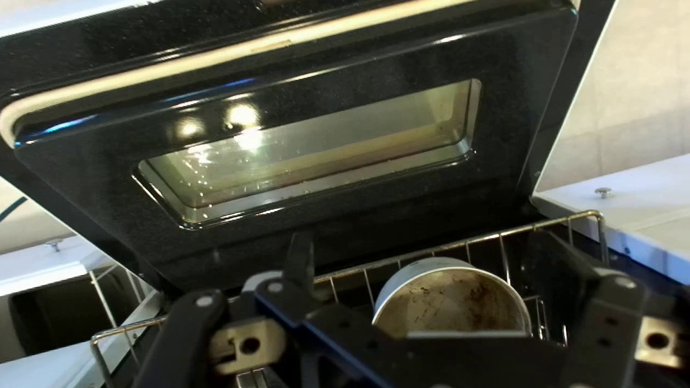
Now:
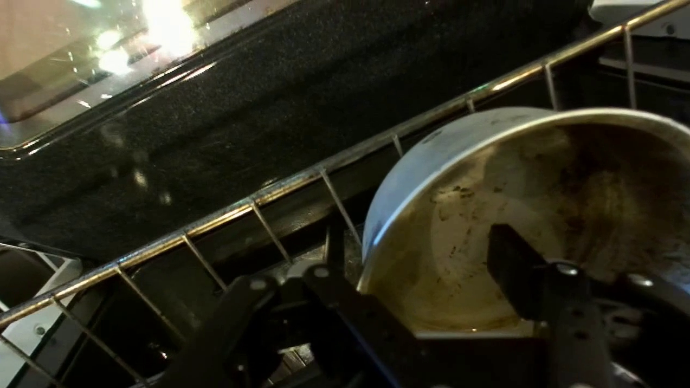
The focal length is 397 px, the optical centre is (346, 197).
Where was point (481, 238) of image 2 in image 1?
[431, 315]
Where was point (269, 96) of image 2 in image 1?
[332, 218]
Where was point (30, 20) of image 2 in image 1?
[229, 165]
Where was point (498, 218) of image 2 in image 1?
[440, 306]
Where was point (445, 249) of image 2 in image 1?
[414, 317]
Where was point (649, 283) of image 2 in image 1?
on the gripper
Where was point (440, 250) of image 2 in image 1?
[412, 317]
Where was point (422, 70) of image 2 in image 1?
[419, 219]
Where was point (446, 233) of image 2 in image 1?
[416, 309]
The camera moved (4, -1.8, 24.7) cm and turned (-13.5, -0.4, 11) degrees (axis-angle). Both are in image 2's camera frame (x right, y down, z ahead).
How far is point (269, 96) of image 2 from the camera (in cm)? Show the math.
In image 1: (332, 218)
Lens distortion: small
Without the rotation = (332, 218) rotated by (13.5, 0.4, -11) degrees = (330, 126)
Disparity in x = 330 − 269 = 61 px
Pixels from centre = 330 − 346 = -16 px
Depth = (focal length × move right − pixels from centre × move ahead) ÷ disparity = (397 × 4 − (-16) × 24.7) ÷ 61 = (1588 − (-395.2)) ÷ 61 = 1983.2 ÷ 61 = 32.5 cm
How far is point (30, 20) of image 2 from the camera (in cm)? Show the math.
In image 1: (229, 165)
Lens distortion: small
Without the rotation = (229, 165) rotated by (13.5, 0.4, -11) degrees = (214, 92)
Disparity in x = 214 − 30 = 184 px
Pixels from centre = 214 − 346 = -132 px
Depth = (focal length × move right − pixels from centre × move ahead) ÷ disparity = (397 × 4 − (-132) × 24.7) ÷ 184 = (1588 − (-3260.4)) ÷ 184 = 4848.4 ÷ 184 = 26.3 cm
